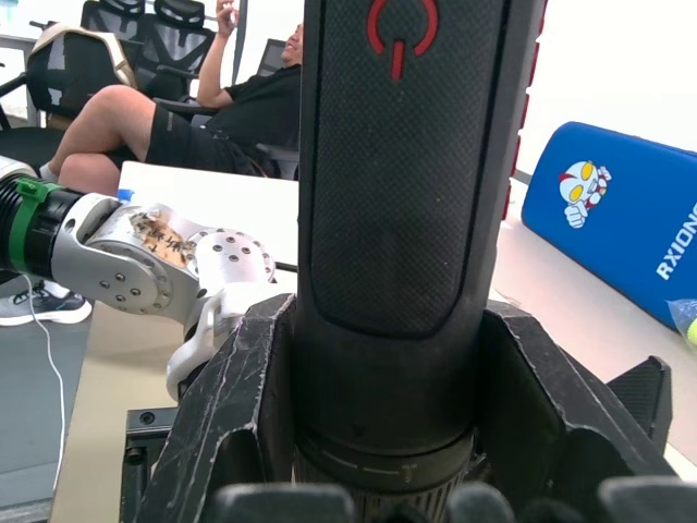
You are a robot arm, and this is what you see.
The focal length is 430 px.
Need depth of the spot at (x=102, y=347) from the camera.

Approximately 27.8 centimeters.

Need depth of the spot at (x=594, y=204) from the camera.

Approximately 60.7 centimeters.

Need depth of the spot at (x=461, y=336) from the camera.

Approximately 7.0 centimeters.

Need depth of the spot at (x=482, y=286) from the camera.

Approximately 6.9 centimeters.

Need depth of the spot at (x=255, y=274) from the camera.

Approximately 24.7 centimeters.

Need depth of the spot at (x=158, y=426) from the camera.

Approximately 15.6 centimeters.

